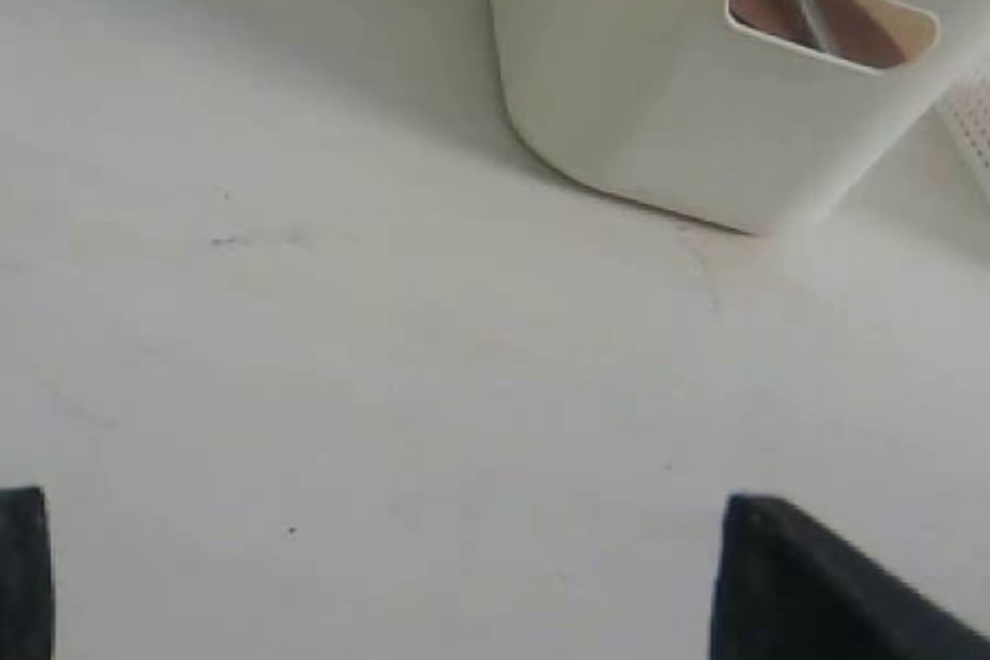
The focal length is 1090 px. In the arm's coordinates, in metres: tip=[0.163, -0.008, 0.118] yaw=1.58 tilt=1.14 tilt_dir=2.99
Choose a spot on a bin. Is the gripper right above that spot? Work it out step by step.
Bin: pixel (676, 87)
Where the gripper would land: below the image
Gap right in the image ≈ 0.148 m
Gap up in the image ≈ 0.275 m
Image right, in the arm's axes = (cos(yaw), sin(yaw)) = (cos(1.58), sin(1.58)) = (-0.009, 1.000)
Image up, in the arm's axes = (-sin(yaw), cos(yaw)) = (-1.000, -0.009)
Move = gap right × image right + gap up × image up = 0.148 × (-0.009, 1.000) + 0.275 × (-1.000, -0.009) = (-0.276, 0.146) m
New position = tip + move = (0.163, -0.008) + (-0.276, 0.146) = (-0.113, 0.138) m
Distance to move = √((-0.276)² + 0.146²) = 0.312 m
Lined up (within 0.02 m)? 0.312 ≥ 0.02, so no
